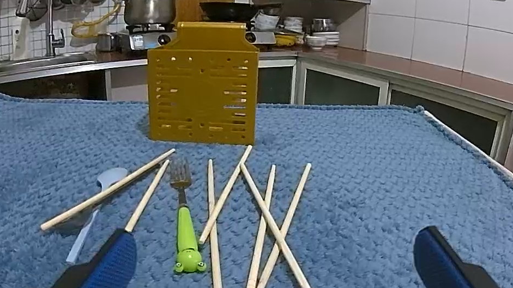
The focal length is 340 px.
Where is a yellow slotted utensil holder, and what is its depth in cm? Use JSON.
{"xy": [203, 84], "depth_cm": 44.0}
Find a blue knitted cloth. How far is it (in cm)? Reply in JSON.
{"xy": [382, 182], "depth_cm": 38.4}
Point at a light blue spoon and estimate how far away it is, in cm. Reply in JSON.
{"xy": [81, 240], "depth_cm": 23.8}
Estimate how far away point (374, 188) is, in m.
0.37
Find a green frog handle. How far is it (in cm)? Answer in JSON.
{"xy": [184, 220], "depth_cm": 27.8}
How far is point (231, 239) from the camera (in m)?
0.27
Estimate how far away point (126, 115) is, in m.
0.56
